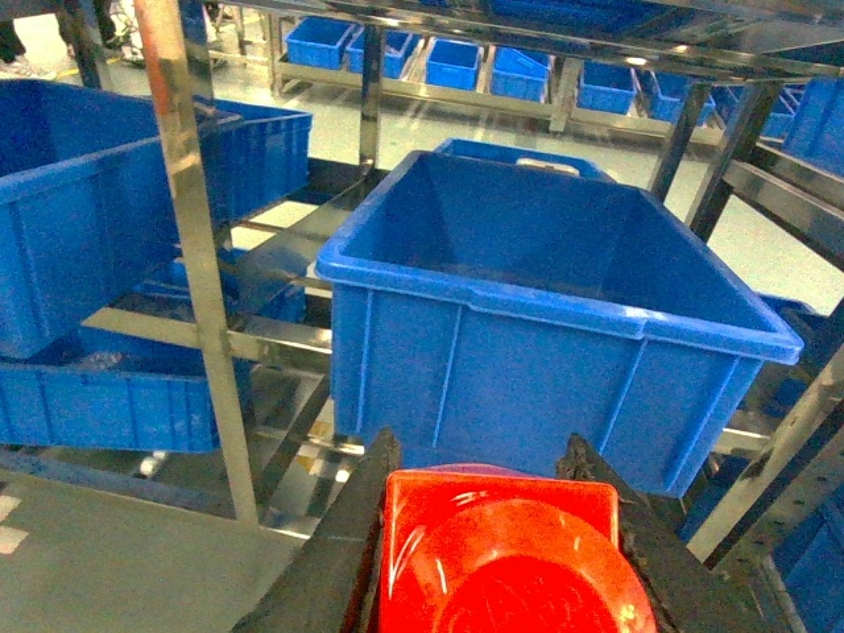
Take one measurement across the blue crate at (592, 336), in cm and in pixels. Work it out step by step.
Actual span ≈ 31.9 cm
Opposite edges: (334, 295), (762, 363)
Apparent span = √((762 − 334)² + (363 − 295)²) = 433 px
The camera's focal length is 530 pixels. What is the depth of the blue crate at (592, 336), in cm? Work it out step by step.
Depth = focal length × actual span ÷ apparent span = 530 × 31.9 ÷ 433 = 39.0 cm
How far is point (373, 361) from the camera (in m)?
0.420
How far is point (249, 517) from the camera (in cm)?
84.6
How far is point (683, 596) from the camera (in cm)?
6.2
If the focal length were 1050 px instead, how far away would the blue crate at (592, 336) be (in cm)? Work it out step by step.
Depth = focal length × actual span ÷ apparent span = 1050 × 31.9 ÷ 433 = 77.4 cm
